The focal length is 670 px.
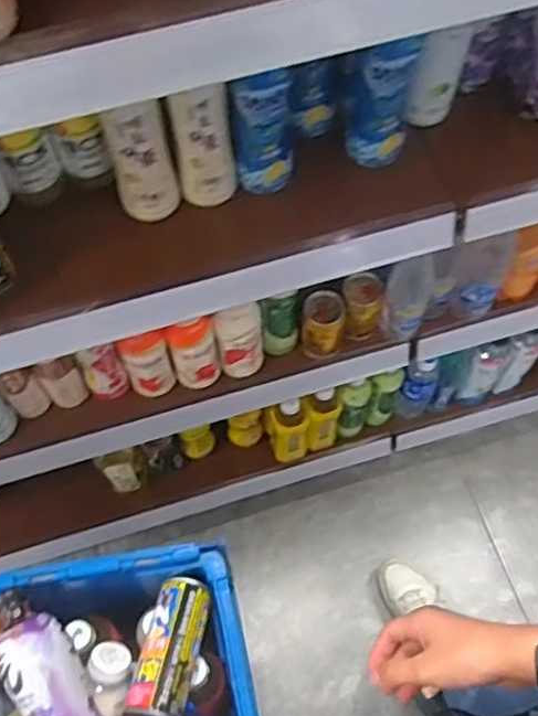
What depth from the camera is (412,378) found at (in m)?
1.174

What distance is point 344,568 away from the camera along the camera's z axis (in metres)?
1.307

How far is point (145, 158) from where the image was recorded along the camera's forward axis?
0.725 meters

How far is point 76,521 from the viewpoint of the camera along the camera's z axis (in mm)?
1292

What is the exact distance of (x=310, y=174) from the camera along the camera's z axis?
0.862 metres

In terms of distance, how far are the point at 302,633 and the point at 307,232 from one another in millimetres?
798

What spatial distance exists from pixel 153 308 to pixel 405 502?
0.753 meters

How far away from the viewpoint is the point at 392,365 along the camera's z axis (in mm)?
1104

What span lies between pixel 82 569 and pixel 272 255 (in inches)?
18.30

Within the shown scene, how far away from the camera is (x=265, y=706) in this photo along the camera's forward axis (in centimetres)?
123.0

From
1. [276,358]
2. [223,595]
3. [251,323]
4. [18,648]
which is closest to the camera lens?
[18,648]

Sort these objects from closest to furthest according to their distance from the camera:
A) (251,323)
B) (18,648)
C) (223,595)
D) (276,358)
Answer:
(18,648) < (223,595) < (251,323) < (276,358)

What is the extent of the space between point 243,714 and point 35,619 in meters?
0.205

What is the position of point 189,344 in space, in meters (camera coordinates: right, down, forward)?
(-0.108, -0.014, 0.919)

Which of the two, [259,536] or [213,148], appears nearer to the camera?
[213,148]

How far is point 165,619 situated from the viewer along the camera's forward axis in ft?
1.994

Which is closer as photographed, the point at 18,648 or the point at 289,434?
the point at 18,648

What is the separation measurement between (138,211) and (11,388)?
32.4cm

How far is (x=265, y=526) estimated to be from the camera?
1.360 meters

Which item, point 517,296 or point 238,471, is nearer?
point 517,296

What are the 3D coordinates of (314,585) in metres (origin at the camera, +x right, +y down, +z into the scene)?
(0.090, 0.456, 1.301)

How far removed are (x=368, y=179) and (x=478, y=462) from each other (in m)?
0.756

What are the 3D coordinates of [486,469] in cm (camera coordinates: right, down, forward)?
(45.3, 23.6, 139.6)
